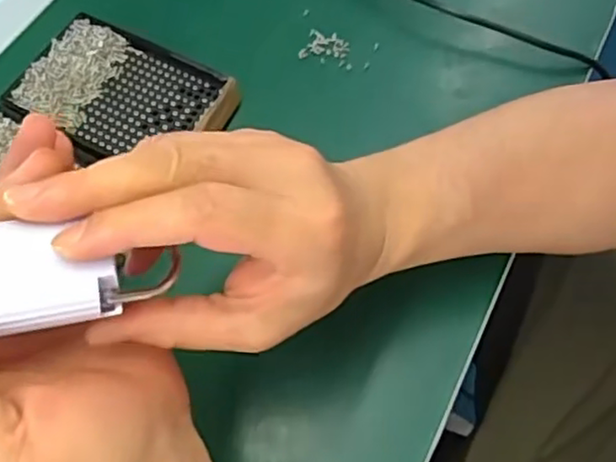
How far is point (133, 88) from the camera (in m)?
0.440
